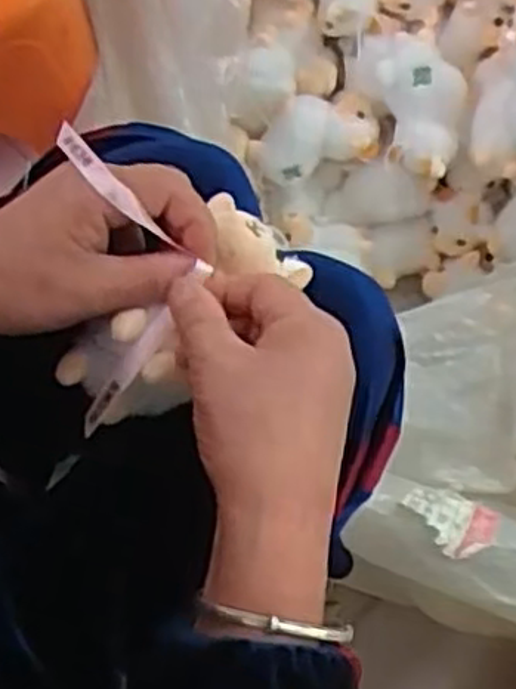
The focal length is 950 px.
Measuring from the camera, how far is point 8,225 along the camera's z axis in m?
0.420

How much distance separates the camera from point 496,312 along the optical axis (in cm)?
78.0

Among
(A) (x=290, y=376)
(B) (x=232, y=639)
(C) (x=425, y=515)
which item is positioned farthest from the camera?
(C) (x=425, y=515)

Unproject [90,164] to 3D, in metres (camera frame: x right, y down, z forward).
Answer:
(-0.075, -0.080, 0.422)

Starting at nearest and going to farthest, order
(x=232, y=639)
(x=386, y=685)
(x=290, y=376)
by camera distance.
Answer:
1. (x=232, y=639)
2. (x=290, y=376)
3. (x=386, y=685)

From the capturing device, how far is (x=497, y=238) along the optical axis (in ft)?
2.986

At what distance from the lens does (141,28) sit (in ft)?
2.500

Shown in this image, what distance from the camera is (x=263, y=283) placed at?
0.430 meters

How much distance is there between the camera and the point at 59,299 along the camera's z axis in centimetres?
42.4

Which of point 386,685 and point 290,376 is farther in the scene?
point 386,685

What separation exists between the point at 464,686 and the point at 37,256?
25.57 inches

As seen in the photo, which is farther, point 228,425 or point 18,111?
point 18,111

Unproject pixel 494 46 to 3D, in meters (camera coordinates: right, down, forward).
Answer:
(0.216, -0.273, 0.885)

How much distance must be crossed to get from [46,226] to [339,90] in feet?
1.892

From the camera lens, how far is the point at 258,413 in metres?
0.380

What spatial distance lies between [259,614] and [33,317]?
168 millimetres

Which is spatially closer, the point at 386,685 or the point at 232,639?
the point at 232,639

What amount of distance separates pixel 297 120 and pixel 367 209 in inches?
4.40

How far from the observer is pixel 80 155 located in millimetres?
425

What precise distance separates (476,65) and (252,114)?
8.50 inches

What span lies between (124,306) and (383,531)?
1.136 ft

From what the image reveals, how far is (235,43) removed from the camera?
74.1cm

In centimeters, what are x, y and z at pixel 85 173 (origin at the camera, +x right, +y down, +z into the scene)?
(-7.7, -7.6, 42.1)
